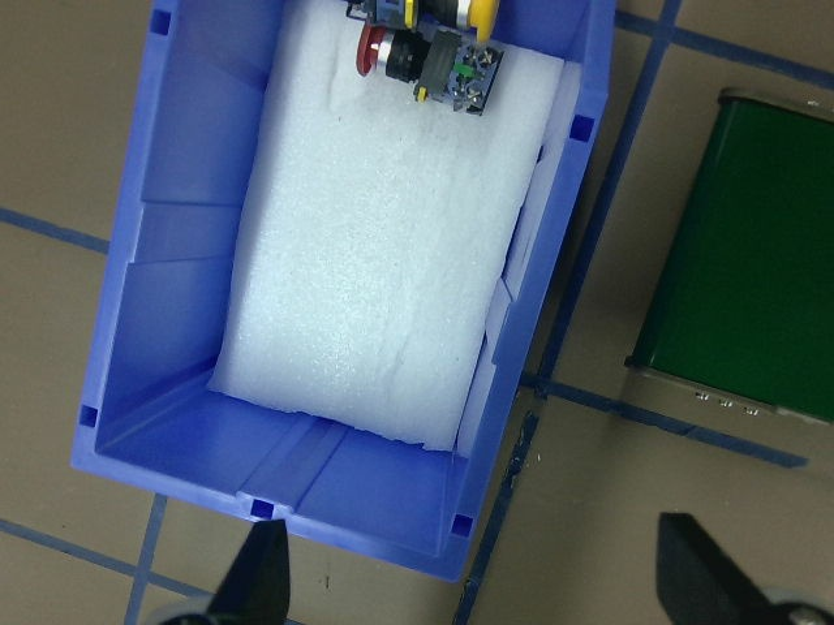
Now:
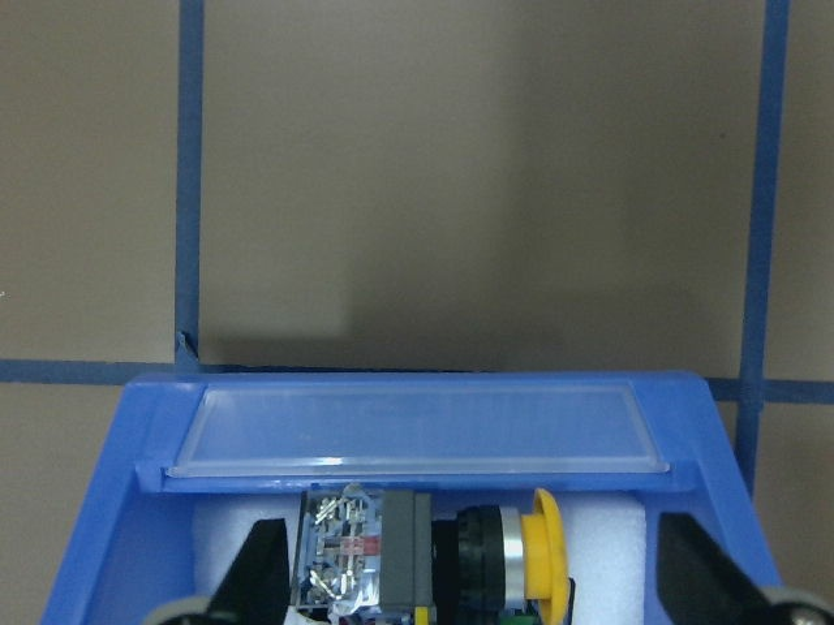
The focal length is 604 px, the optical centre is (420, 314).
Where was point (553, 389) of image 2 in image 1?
out of view
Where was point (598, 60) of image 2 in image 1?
out of view
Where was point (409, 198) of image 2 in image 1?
out of view
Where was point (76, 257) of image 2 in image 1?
out of view
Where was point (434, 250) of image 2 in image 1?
out of view
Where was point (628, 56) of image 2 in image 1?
out of view
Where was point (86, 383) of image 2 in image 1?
out of view
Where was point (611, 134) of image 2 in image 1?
out of view
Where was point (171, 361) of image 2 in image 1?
out of view
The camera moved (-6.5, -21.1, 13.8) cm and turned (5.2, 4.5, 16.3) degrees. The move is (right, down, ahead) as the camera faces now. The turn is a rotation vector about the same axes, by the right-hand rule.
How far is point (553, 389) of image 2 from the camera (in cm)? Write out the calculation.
Same point in image 1: out of view, so can't triangulate
Depth by eye ≈ 20.5 cm
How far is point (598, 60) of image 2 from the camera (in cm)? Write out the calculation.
Same point in image 1: out of view, so can't triangulate
Depth by eye ≈ 24.4 cm
